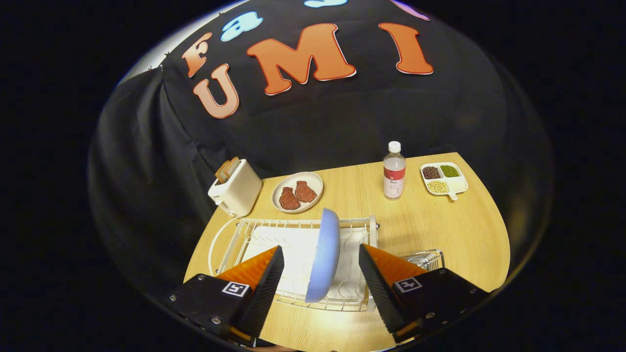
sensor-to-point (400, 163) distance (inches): 13.5
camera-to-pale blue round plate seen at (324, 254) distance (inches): 6.5
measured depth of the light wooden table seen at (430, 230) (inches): 12.5
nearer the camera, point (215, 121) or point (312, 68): point (312, 68)
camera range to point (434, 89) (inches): 13.7
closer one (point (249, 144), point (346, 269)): point (346, 269)
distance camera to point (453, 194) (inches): 13.4
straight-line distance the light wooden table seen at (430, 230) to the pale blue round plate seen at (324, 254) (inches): 12.6
